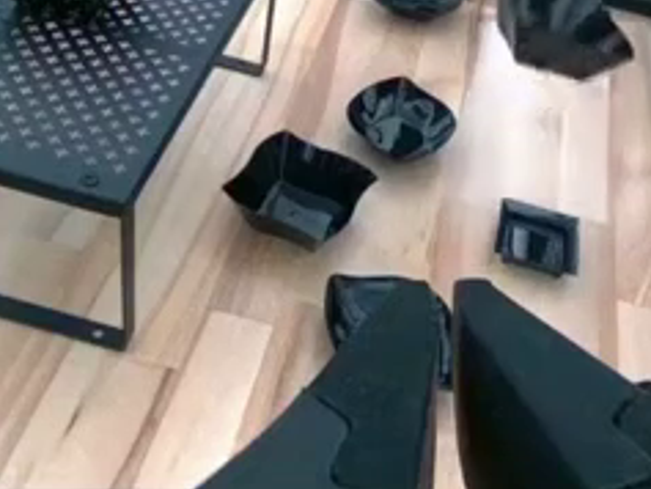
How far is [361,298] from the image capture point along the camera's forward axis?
0.576m

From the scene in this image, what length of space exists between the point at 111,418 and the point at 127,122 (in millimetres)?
168

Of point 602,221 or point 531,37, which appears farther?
point 602,221

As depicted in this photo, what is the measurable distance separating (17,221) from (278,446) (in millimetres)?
574

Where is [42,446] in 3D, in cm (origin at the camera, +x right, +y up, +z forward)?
(-15.3, -10.9, 50.1)

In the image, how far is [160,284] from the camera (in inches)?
23.21

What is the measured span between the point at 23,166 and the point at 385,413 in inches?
16.38

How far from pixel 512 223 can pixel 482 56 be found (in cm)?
22.9

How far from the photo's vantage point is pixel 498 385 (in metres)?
0.082

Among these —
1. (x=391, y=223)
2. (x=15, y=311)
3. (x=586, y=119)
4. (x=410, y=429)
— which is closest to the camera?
(x=410, y=429)

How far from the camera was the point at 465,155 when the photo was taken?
72.7 centimetres

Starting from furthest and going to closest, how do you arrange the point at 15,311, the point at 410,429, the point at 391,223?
the point at 391,223, the point at 15,311, the point at 410,429

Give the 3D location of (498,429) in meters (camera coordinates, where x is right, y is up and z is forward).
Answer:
(0.016, -0.017, 0.083)

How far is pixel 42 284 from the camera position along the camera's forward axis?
0.573m

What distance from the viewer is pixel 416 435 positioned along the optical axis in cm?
6.9

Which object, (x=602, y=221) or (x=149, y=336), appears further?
(x=602, y=221)

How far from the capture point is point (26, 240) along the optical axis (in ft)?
1.950

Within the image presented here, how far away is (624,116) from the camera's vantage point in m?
0.799

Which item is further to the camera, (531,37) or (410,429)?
(531,37)

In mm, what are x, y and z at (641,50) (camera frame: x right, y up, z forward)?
(324, 199, 883)

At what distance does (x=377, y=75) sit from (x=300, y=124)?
0.351 ft

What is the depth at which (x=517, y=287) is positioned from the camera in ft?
2.094

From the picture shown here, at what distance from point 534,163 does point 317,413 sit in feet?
2.258
